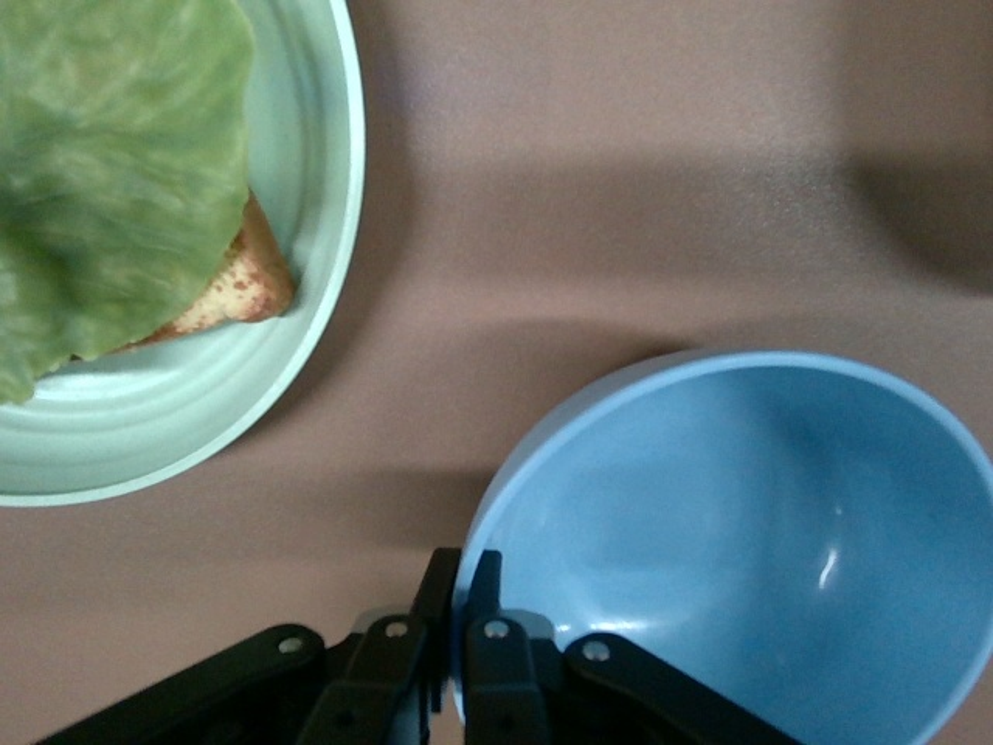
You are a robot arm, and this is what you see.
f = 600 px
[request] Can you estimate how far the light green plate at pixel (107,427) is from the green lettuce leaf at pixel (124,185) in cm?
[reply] 8 centimetres.
